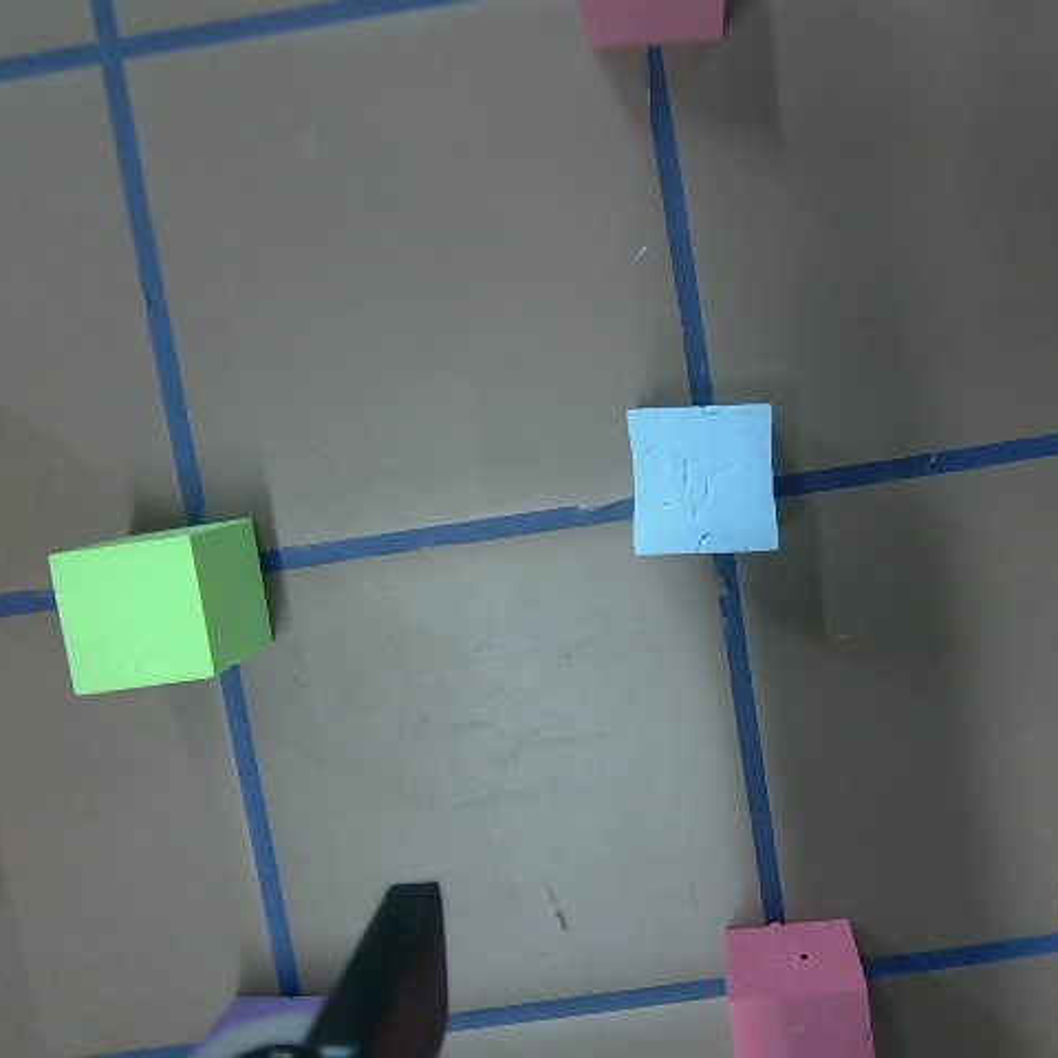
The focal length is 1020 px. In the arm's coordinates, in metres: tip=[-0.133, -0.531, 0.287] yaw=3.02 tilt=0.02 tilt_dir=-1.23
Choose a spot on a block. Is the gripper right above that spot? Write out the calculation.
Block: pixel (157, 607)
Going straight down, the gripper lands at: (708, 595)
Offset right in the image ≈ -0.228 m
Offset up in the image ≈ 0.007 m
Image right, in the arm's axes = (cos(yaw), sin(yaw)) = (cos(3.02), sin(3.02)) = (-0.993, 0.121)
Image up, in the arm's axes = (-sin(yaw), cos(yaw)) = (-0.121, -0.993)
Move = offset right · image right + offset up · image up = -0.228 · (-0.993, 0.121) + 0.007 · (-0.121, -0.993) = (0.226, -0.035) m
New position = tip + move = (-0.133, -0.531) + (0.226, -0.035) = (0.093, -0.566) m
Distance to move = √(0.226² + (-0.035)²) = 0.229 m
Lined up (within 0.02 m)? 0.229 ≥ 0.02, so no
